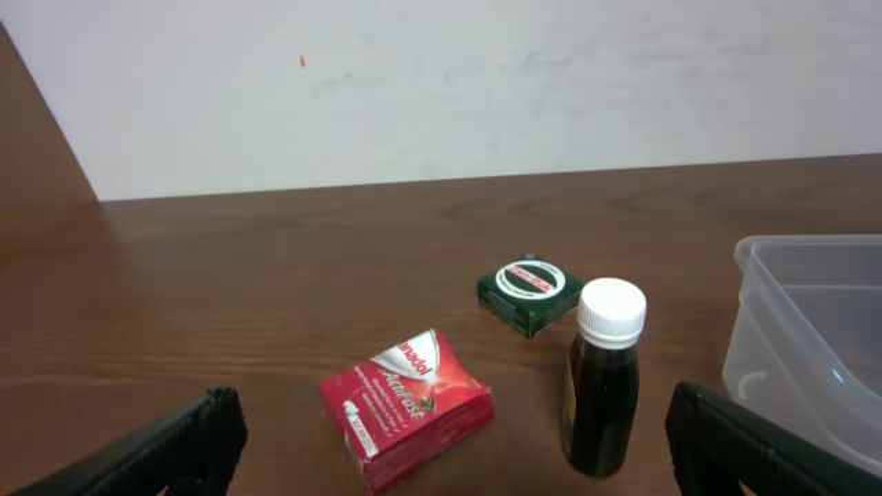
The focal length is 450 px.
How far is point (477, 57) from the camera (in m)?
0.544
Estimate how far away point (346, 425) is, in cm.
25.6
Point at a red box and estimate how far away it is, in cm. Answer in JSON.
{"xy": [407, 407], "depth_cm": 25.9}
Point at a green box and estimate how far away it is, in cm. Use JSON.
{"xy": [527, 292], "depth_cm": 35.6}
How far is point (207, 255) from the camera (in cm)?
50.7
